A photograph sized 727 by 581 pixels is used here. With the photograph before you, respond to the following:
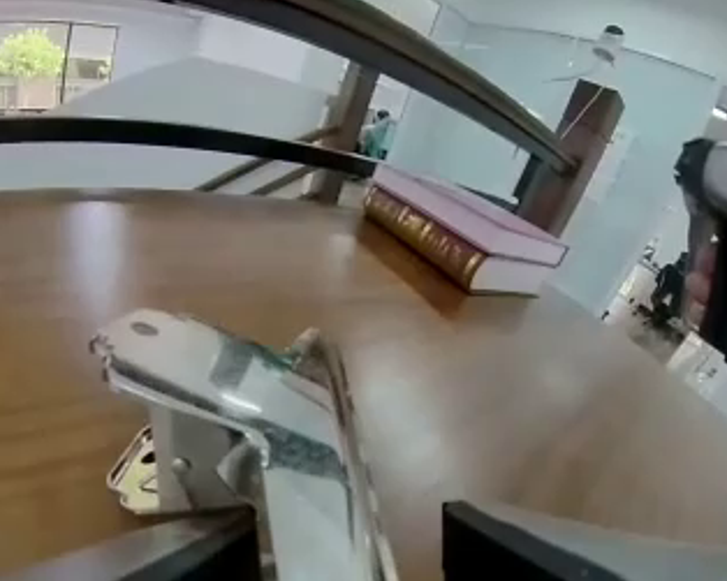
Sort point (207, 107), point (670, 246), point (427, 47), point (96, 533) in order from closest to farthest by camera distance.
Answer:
point (96, 533) < point (427, 47) < point (207, 107) < point (670, 246)

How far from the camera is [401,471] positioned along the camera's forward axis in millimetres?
138

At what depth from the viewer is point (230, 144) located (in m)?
0.472

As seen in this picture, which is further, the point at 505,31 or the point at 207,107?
the point at 505,31

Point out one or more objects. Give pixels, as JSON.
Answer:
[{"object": "lever", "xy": [309, 552]}]

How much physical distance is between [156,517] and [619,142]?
3.451 meters

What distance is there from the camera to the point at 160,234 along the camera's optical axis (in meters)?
0.267

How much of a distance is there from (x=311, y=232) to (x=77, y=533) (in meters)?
0.329

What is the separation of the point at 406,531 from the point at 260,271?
206mm

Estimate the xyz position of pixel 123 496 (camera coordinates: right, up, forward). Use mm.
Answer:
(-79, -65, 88)

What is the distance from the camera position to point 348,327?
0.229 metres

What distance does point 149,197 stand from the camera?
334 mm

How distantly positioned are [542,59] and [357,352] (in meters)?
3.834

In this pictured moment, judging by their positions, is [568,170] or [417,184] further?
[568,170]

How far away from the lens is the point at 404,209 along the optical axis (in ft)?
1.391

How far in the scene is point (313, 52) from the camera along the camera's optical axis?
266.4 cm

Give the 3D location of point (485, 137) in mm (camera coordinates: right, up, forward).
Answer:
(1202, 1554, 3332)

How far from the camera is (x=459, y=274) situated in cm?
35.8
